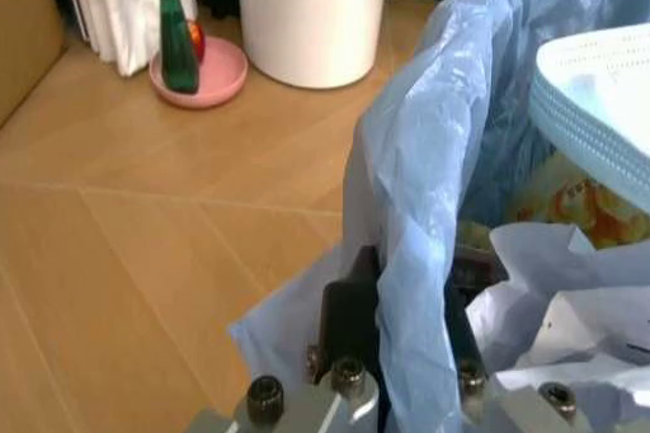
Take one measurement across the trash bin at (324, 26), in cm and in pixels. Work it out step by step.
Physical span ≈ 31.2 cm
Edge pixels: (243, 26), (378, 26)
Span in the image = 378 - 243 = 135 px
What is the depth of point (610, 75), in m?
0.120
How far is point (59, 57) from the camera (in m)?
0.907
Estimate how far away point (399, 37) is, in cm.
115.1
